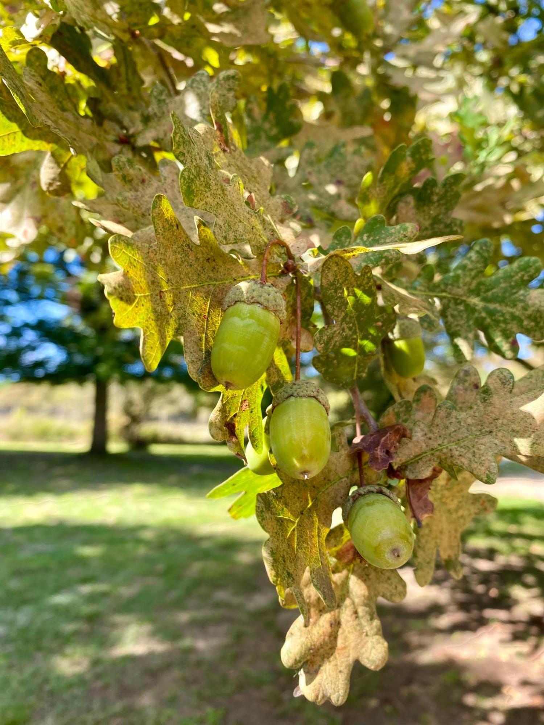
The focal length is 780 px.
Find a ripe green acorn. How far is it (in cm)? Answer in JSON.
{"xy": [247, 333], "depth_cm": 19.7}
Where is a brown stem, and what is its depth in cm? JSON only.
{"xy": [298, 296], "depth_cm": 22.1}
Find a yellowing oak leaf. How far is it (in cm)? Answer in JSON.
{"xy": [305, 526], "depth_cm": 22.1}
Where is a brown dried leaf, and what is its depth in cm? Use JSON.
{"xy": [341, 631], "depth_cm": 24.9}
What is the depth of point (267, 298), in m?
0.204
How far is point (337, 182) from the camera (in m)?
0.310
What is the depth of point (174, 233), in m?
0.208
